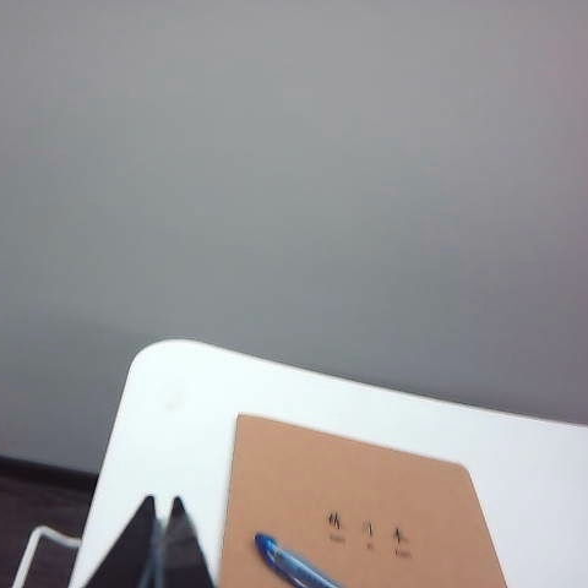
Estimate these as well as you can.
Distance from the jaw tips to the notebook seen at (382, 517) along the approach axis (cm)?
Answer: 19.0 centimeters
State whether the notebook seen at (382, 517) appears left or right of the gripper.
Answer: right
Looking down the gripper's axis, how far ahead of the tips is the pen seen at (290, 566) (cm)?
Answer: 14.1 centimeters
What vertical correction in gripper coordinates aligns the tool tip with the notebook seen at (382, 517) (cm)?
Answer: 23.0 centimeters down
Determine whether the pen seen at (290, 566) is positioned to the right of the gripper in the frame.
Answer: yes
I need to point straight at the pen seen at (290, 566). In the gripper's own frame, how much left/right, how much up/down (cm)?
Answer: 5.1 centimeters right / 21.2 centimeters down
